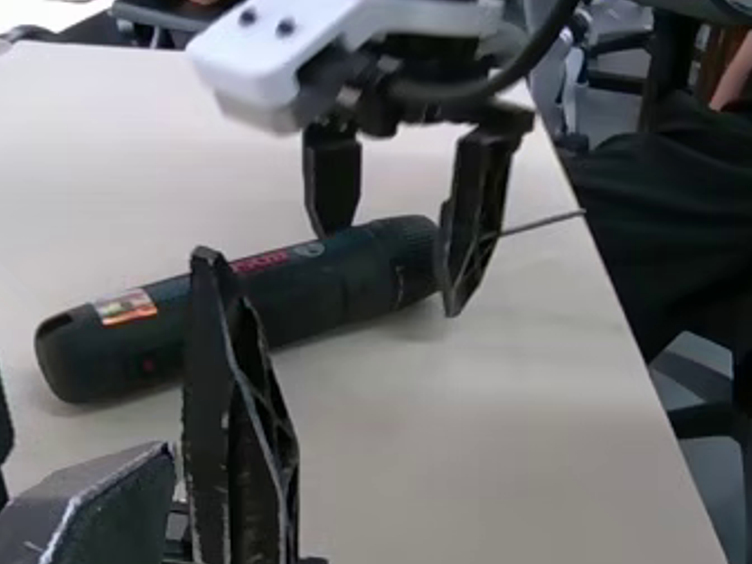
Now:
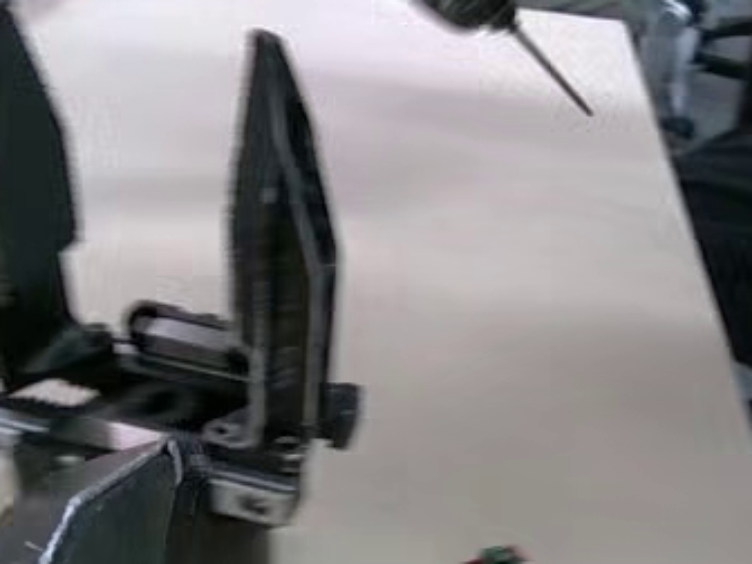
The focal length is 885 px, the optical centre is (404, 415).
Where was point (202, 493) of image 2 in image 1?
out of view
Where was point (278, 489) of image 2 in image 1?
out of view
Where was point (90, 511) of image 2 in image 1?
on the gripper
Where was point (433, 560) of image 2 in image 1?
out of view
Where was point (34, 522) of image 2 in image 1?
on the gripper
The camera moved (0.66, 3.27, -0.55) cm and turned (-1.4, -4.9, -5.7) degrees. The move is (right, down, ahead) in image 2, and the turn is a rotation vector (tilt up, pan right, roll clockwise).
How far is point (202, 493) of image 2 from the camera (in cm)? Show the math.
Match in image 1: out of view, so can't triangulate
Depth: about 17.9 cm
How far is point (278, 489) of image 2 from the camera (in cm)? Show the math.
Match in image 1: out of view, so can't triangulate
Depth: about 17.4 cm
